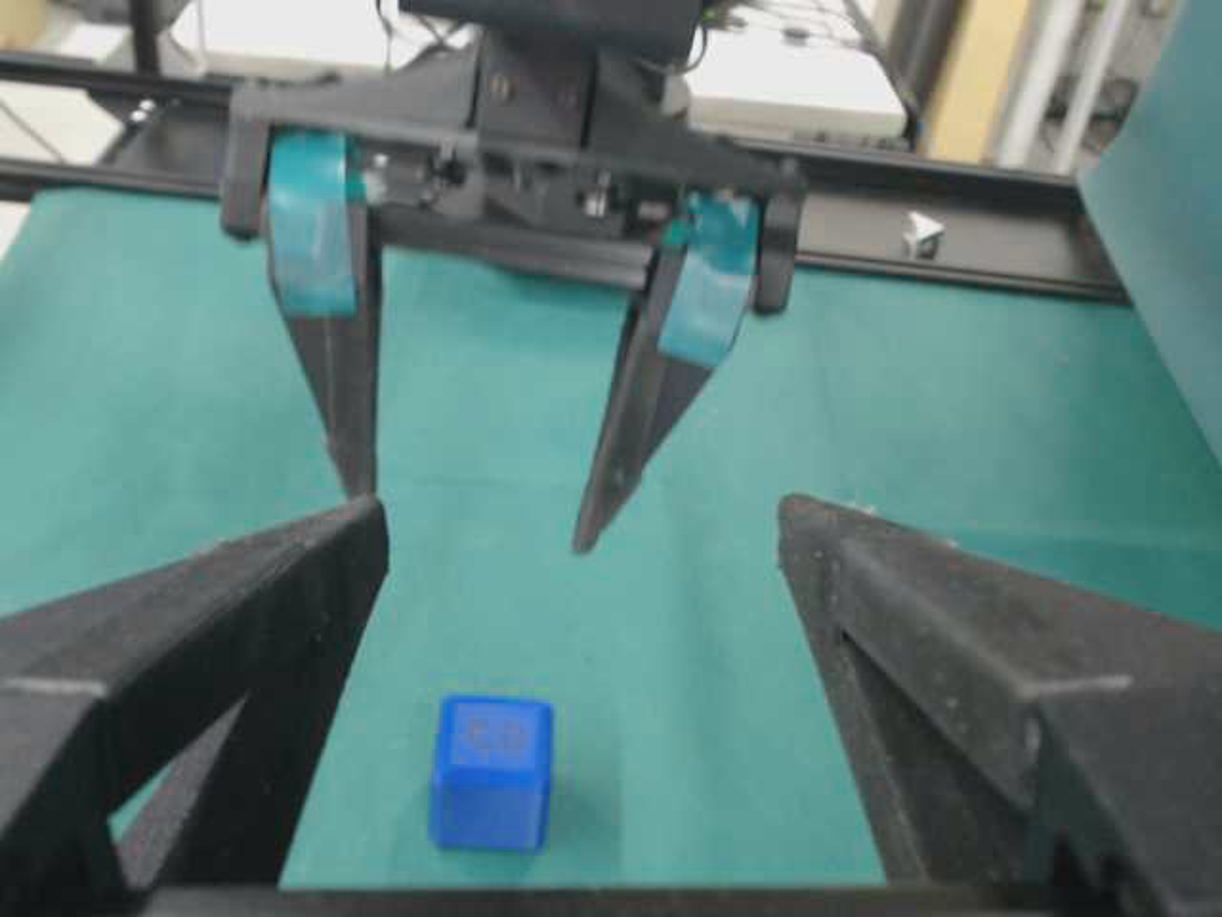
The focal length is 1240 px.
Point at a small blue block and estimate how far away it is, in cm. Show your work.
Pixel: (493, 740)
Edges: (488, 849), (495, 698)
Size in the image = sqrt((495 - 488)^2 + (849 - 698)^2) = 151 px
True size: about 5.4 cm
Distance = focal length * true size / size in the image = 1240 * 5.4 / 151 = 44.3 cm
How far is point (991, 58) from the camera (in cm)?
208.6
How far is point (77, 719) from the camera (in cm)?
8.0
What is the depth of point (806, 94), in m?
1.067
